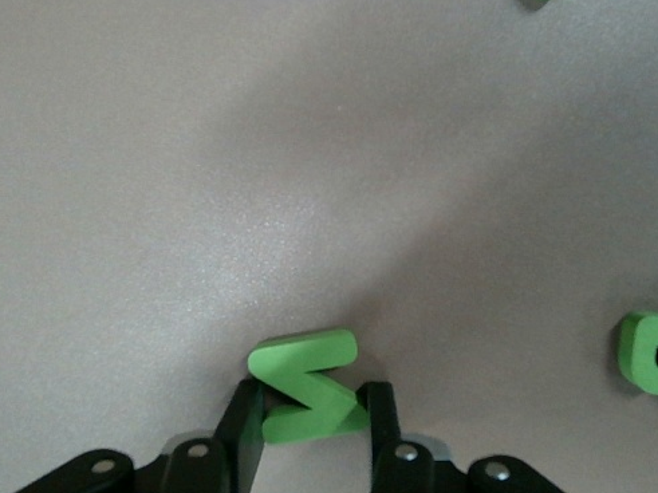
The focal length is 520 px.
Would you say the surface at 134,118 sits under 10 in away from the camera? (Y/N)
Y
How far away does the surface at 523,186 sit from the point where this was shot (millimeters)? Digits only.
147
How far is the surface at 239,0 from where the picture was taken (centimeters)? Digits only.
14.7
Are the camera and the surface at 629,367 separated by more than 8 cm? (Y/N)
Y
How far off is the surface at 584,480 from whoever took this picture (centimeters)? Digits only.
15.5
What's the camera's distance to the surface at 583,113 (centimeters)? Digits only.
14.3
